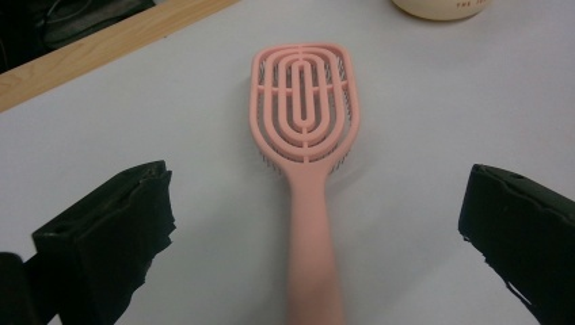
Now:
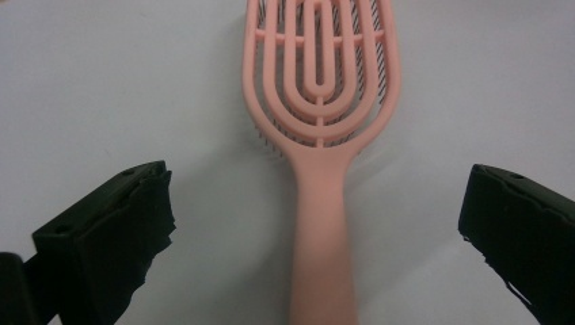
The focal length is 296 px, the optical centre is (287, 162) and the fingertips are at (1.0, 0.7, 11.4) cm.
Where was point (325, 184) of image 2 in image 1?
[310, 188]
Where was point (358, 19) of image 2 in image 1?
[329, 74]
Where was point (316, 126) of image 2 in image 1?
[302, 148]
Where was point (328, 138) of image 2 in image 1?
[312, 156]
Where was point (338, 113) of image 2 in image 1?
[318, 138]
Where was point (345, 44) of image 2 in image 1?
[320, 91]
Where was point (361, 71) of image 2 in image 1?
[333, 109]
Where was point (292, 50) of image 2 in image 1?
[283, 98]
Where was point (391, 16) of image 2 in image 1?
[351, 71]
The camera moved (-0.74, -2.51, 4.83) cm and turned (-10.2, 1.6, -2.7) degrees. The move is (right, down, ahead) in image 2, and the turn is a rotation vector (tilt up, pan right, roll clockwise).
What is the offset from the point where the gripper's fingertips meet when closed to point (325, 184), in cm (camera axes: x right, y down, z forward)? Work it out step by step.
Same point in image 1: (310, 188)
Lens distortion: small
Corrected for the turn = (310, 188) rotated by (10.2, -1.6, 2.7) degrees = (302, 136)
Shift in y = 136 - 184 = -48 px
Pixels from centre = 136 - 162 = -26 px
Depth = (focal length * move down - pixels from centre * move ahead) / shift = (296 * (-2.51) - (-26) * 4.83) / (-48) = (-742.96 - (-125.58)) / (-48) = -617.38 / (-48) = 12.9 cm
Right of the camera = (x - centre x) * depth / focal length = (325 - 287) * 12.9 / 296 = 1.7 cm
Down from the camera = (y - centre y) * depth / focal length = (184 - 162) * 12.9 / 296 = 1.0 cm
From the fingertips = (right, down, depth) - fingertips = (1.7, 1.0, 12.9) - (1.0, 0.7, 11.4) = (0.7, 0.3, 1.5) cm
Would closing now pinch that exact spot? maybe
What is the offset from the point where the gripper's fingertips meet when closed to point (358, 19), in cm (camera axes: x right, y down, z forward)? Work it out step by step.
Same point in image 1: (329, 74)
Lens distortion: small
Corrected for the turn = (329, 74) rotated by (10.2, -1.6, 2.7) degrees = (329, 15)
Shift in x = 329 - 358 = -29 px
Pixels from centre = 329 - 287 = 42 px
Depth = (focal length * move right - pixels from centre * move ahead) / shift = (296 * (-0.74) - 42 * 4.83) / (-29) = (-219.04 - 202.86) / (-29) = -421.9 / (-29) = 14.5 cm
Right of the camera = (x - centre x) * depth / focal length = (358 - 287) * 14.5 / 296 = 3.5 cm
Down from the camera = (y - centre y) * depth / focal length = (19 - 162) * 14.5 / 296 = -7.0 cm
From the fingertips = (right, down, depth) - fingertips = (3.5, -7.0, 14.5) - (1.0, 0.7, 11.4) = (2.5, -7.7, 3.1) cm
Would closing now pinch that exact spot? no
